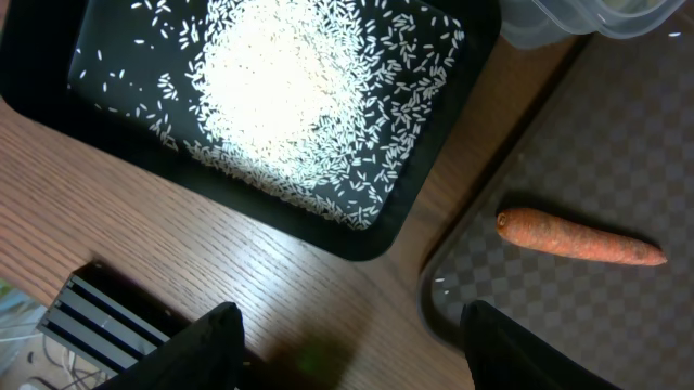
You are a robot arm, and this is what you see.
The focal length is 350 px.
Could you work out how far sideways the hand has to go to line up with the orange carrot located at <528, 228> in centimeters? 12.2 centimeters right
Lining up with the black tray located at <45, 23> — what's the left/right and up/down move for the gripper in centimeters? 19.7 centimeters left; 7.3 centimeters up
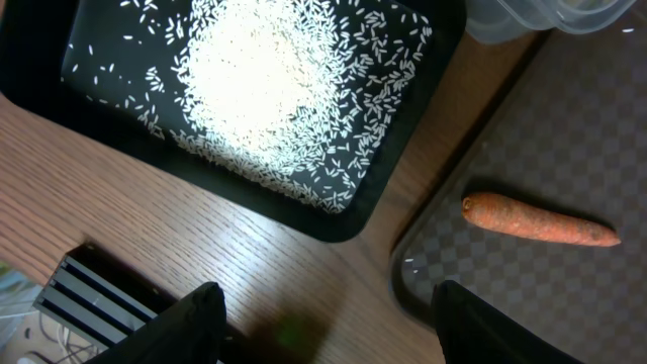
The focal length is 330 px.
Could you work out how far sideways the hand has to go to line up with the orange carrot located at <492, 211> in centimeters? 12.2 centimeters right
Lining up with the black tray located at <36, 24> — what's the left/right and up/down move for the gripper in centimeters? 19.9 centimeters left; 7.1 centimeters up
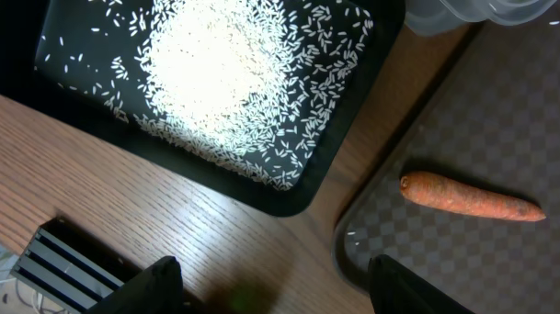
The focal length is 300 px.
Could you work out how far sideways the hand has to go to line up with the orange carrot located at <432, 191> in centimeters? 12.8 centimeters right
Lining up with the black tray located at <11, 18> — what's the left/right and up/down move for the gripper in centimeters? 19.7 centimeters left; 7.4 centimeters up
